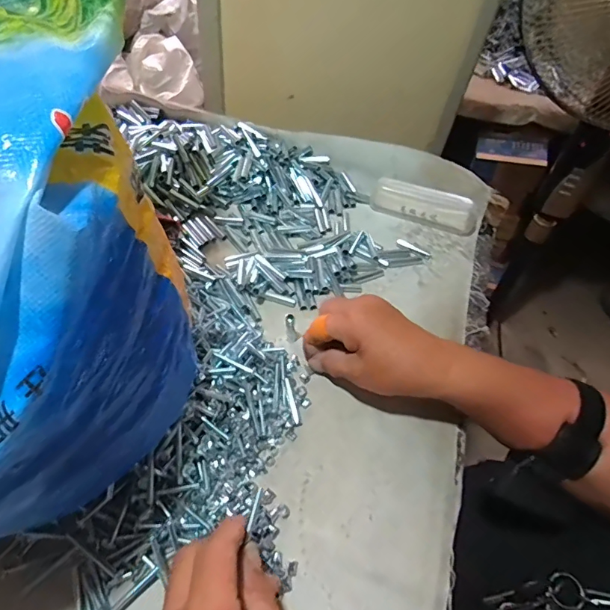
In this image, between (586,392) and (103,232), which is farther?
(586,392)

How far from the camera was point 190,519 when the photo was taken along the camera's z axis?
37.4cm

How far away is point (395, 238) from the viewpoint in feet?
1.997

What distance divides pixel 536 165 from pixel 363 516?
1.151 meters

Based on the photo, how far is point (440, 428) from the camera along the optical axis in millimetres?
444

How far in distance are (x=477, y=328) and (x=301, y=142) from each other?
0.369m

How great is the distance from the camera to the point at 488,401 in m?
0.394

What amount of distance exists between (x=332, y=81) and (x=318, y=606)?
85.1 cm

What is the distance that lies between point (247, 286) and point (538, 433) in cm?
32.7

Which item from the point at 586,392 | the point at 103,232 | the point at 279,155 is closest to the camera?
the point at 103,232

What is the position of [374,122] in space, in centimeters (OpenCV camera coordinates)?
(14.2, -37.9, 90.0)

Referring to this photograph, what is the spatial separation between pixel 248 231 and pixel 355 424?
29.1cm

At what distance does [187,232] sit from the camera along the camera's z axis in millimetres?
582

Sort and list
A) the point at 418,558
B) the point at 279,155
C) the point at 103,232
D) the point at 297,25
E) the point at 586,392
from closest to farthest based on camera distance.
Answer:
the point at 103,232 → the point at 418,558 → the point at 586,392 → the point at 279,155 → the point at 297,25

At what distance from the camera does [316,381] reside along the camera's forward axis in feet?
1.542

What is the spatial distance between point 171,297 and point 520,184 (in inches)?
48.15

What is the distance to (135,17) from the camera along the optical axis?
99.9cm

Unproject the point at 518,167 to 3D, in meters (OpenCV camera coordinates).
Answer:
(0.583, -0.381, 1.221)

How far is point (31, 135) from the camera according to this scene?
180 millimetres

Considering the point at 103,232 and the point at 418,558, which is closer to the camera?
the point at 103,232

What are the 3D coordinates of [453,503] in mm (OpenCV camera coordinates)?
(130, 174, 410)

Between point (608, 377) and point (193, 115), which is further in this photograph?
point (608, 377)

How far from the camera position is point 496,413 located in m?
0.396
